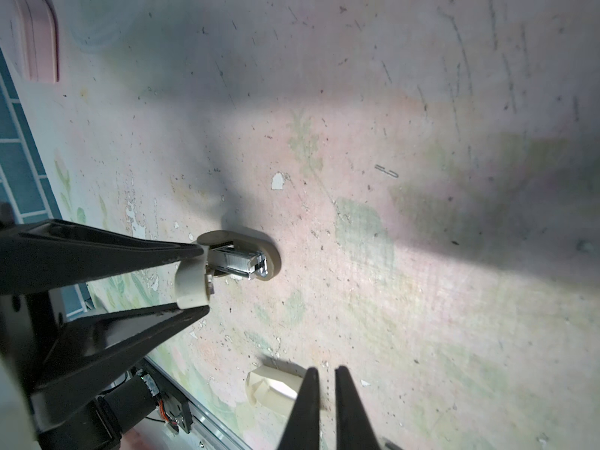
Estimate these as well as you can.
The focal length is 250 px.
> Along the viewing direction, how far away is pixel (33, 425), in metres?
0.097 metres
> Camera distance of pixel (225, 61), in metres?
0.167 metres
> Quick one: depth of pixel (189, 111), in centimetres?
20.2 centimetres
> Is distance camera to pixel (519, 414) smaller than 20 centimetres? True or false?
True
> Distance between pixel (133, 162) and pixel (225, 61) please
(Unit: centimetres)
17.3 centimetres
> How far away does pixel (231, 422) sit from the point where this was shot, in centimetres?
31.6 centimetres
